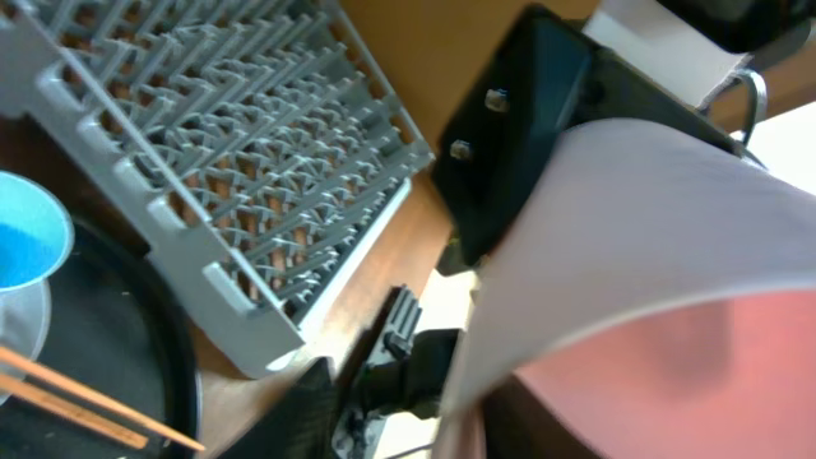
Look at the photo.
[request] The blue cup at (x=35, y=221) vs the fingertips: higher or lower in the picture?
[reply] Higher
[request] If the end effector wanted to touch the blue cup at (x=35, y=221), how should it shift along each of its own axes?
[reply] Left: 244 mm, down: 40 mm, forward: 172 mm
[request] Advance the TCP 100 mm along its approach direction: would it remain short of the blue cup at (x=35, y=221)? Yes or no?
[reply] Yes
